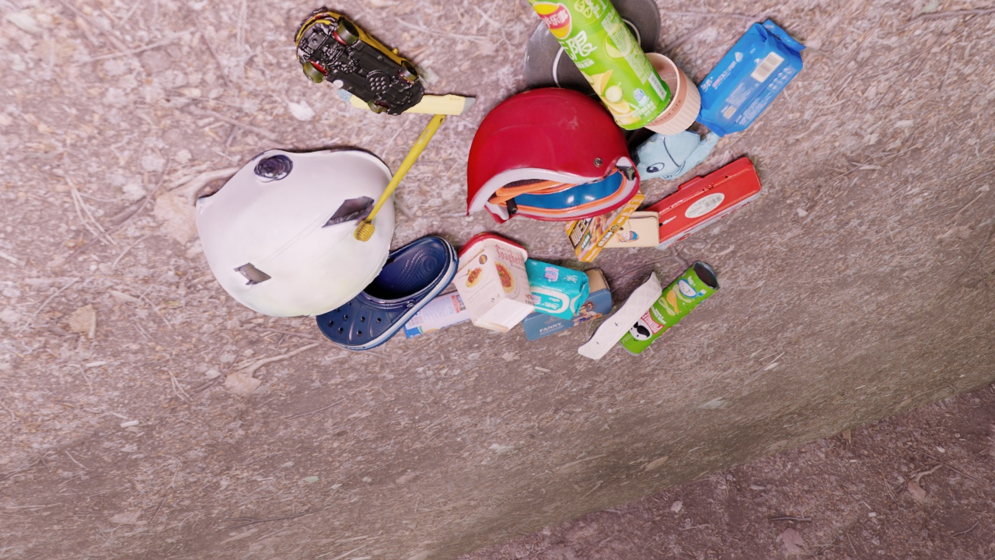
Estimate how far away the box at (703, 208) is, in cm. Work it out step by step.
Opposite edges: (659, 225), (757, 171)
True size parallel to the image plane ≈ 18.8 cm
Size in the image = √((757 - 659)² + (225 - 171)²) = 112 px
Focal length ≈ 710 px
Depth = focal length × true size / size in the image = 710 × 18.8 / 112 = 119.2 cm
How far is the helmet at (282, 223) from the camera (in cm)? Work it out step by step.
Opposite edges: (196, 228), (394, 228)
True size parallel to the image plane ≈ 25.2 cm
Size in the image = 394 - 196 = 198 px
Depth = focal length × true size / size in the image = 710 × 25.2 / 198 = 90.4 cm
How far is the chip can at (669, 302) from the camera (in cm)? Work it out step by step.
Opposite edges: (623, 346), (713, 270)
True size parallel to the image plane ≈ 23.8 cm
Size in the image = √((713 - 623)² + (346 - 270)²) = 118 px
Depth = focal length × true size / size in the image = 710 × 23.8 / 118 = 143.2 cm
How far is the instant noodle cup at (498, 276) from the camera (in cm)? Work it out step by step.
Opposite edges: (493, 232), (493, 330)
True size parallel to the image plane ≈ 15.4 cm
Size in the image = 330 - 232 = 98 px
Depth = focal length × true size / size in the image = 710 × 15.4 / 98 = 111.6 cm
